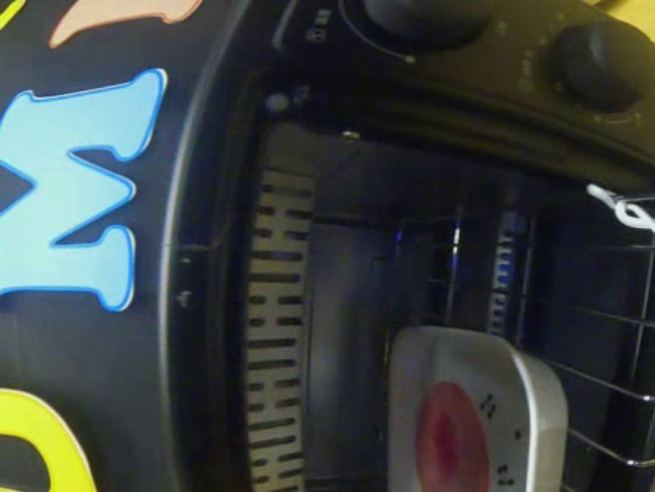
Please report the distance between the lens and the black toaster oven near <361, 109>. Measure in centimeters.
I'd say 11.4 cm.
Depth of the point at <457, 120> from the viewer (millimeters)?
I'd estimate 117 mm.
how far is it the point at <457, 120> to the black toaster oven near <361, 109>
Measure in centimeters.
Estimated: 2.7 cm.
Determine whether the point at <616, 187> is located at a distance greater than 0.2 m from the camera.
no
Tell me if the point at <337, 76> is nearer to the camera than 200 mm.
yes
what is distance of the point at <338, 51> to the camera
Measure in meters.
Looks like 0.107 m.
